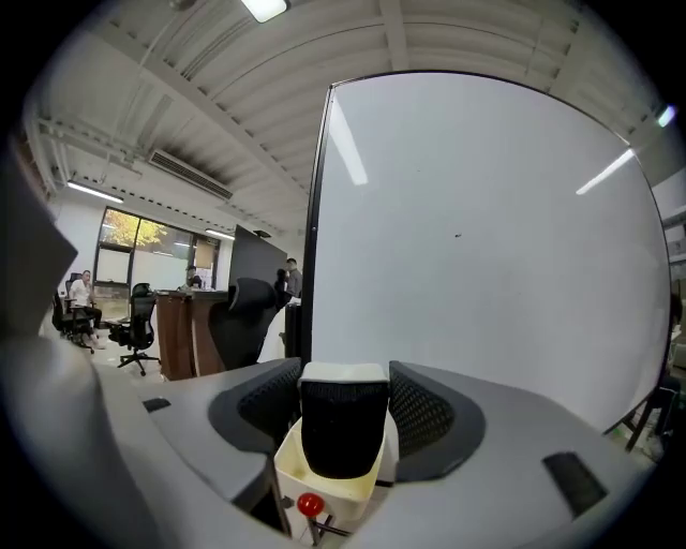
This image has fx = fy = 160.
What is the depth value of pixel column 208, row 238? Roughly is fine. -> 381 cm
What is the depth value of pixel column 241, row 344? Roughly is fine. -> 67 cm
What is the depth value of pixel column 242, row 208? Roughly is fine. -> 361 cm
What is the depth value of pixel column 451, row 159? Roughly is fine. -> 20 cm
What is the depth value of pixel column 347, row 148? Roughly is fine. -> 26 cm
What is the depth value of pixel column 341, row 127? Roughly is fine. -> 28 cm
